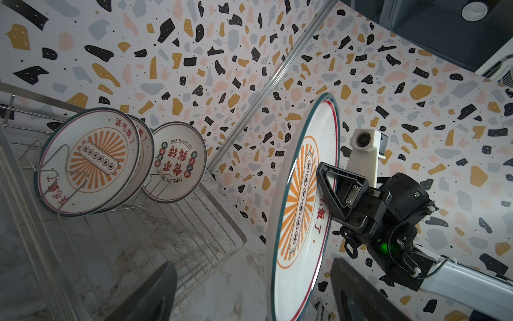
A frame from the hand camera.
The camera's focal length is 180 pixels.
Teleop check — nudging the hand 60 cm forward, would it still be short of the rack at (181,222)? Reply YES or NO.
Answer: NO
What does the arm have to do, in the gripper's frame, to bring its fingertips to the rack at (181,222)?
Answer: left 190 mm, down 246 mm, forward 296 mm
